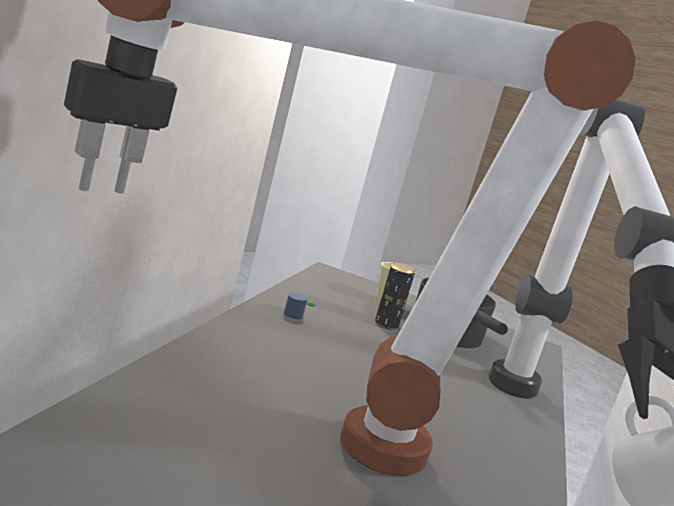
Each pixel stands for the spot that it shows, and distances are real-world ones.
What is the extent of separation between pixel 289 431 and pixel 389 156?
175.1 cm

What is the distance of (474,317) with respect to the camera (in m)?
1.309

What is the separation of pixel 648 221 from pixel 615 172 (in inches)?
6.23

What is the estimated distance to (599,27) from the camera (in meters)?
0.718

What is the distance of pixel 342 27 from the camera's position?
2.515 ft

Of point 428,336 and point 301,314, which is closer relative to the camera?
point 428,336

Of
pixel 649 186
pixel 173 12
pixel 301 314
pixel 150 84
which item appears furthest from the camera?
pixel 301 314

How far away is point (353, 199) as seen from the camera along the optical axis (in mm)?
2313

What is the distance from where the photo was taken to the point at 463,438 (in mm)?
1015

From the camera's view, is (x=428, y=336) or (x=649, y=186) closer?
(x=428, y=336)

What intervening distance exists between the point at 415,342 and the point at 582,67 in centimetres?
38.3

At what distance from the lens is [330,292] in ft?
5.000

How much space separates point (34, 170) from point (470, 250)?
63.8 centimetres

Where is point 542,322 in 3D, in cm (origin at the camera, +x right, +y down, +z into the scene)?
(37.5, 12.8, 120.0)

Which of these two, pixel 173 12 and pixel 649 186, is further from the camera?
pixel 649 186

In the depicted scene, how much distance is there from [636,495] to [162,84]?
2.425 ft

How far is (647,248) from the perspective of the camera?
856 millimetres

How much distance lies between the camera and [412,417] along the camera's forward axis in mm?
852

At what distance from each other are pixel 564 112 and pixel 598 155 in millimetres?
394

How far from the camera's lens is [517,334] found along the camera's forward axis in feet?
4.033

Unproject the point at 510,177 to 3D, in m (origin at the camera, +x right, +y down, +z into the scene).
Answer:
(0.207, -0.090, 0.786)

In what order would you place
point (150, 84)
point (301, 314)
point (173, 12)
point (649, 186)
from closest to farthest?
1. point (173, 12)
2. point (150, 84)
3. point (649, 186)
4. point (301, 314)

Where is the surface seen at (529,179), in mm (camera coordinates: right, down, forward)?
(228, -87, 780)
